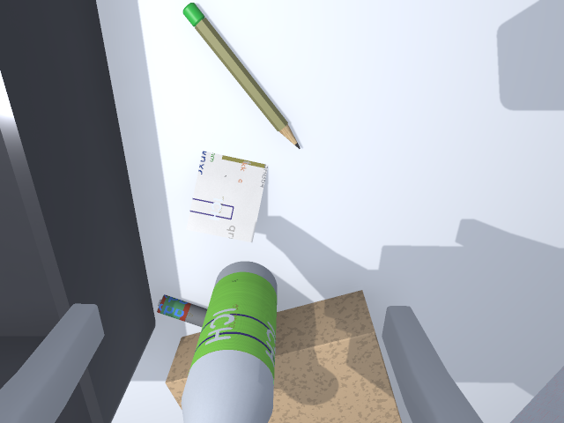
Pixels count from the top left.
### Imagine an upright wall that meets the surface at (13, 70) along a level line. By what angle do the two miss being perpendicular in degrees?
90

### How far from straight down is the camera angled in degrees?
24

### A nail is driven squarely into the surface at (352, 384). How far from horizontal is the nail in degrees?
90

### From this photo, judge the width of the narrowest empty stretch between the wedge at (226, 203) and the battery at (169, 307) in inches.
3

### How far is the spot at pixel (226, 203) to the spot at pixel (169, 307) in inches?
4

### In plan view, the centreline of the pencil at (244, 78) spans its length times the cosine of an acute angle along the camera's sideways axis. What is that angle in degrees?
51

